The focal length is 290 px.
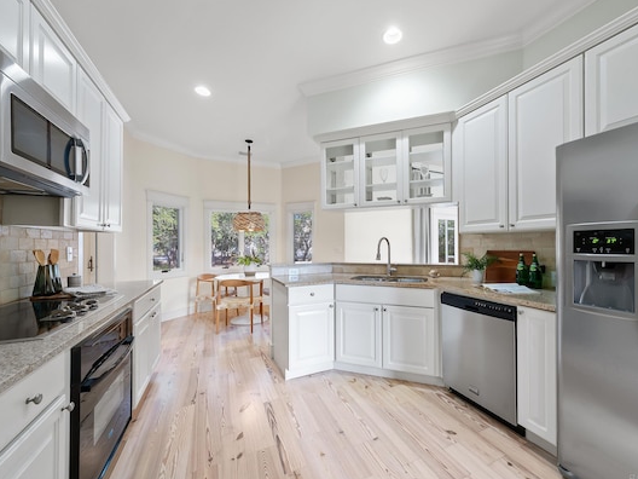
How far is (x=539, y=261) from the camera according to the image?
210cm

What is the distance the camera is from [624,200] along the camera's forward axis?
3.73 feet

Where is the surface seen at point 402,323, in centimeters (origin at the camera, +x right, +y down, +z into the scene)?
(75, 74, 243)

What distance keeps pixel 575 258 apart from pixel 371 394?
173 cm

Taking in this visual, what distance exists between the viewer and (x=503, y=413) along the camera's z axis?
1.76 m

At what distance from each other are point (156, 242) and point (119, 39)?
3.06 metres

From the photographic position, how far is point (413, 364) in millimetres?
2394

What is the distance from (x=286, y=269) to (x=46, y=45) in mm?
2203

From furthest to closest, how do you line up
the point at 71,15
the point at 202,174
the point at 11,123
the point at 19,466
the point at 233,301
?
1. the point at 202,174
2. the point at 233,301
3. the point at 71,15
4. the point at 11,123
5. the point at 19,466

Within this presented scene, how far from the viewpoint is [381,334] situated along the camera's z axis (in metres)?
2.51

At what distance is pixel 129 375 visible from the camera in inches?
77.3

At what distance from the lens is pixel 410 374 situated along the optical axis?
2.44 metres

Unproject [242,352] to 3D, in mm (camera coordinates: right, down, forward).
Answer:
(-850, 1291, 3312)

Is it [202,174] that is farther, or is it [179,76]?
[202,174]

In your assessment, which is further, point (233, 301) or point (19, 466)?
point (233, 301)

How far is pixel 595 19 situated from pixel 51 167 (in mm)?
3278

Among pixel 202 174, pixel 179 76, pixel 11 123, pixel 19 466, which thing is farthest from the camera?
pixel 202 174

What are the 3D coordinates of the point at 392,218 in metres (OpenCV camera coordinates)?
(1.16, -0.32, 4.35)

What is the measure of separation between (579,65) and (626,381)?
1694 mm

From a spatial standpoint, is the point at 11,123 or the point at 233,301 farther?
the point at 233,301

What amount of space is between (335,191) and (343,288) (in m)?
1.05

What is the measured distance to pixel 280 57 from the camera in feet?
8.51

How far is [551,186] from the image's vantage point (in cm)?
171
